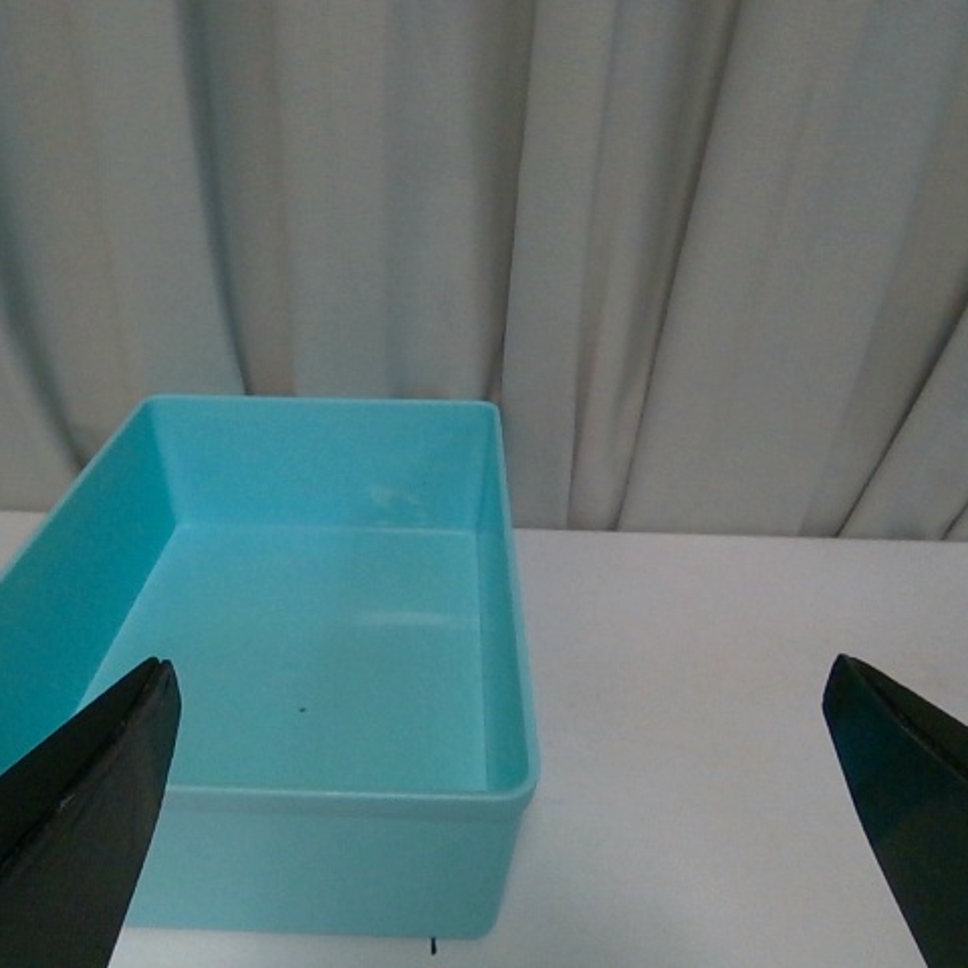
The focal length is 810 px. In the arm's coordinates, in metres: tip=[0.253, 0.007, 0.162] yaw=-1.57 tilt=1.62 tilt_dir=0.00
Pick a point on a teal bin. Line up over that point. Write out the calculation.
Teal bin: at (218, 868)
Where the gripper would land: below the image
Gap right in the image ≈ -0.076 m
Gap up in the image ≈ 0.118 m
Image right, in the arm's axes = (cos(yaw), sin(yaw)) = (cos(-1.57), sin(-1.57)) = (0.001, -1.000)
Image up, in the arm's axes = (-sin(yaw), cos(yaw)) = (1.000, 0.001)
Move = gap right × image right + gap up × image up = -0.076 × (0.001, -1.000) + 0.118 × (1.000, 0.001) = (0.118, 0.076) m
Target = tip + move = (0.253, 0.007) + (0.118, 0.076) = (0.371, 0.083) m
Distance to move = √(0.118² + 0.076²) = 0.140 m
Lined up already (within 0.02 m)? 0.140 ≥ 0.02, so no
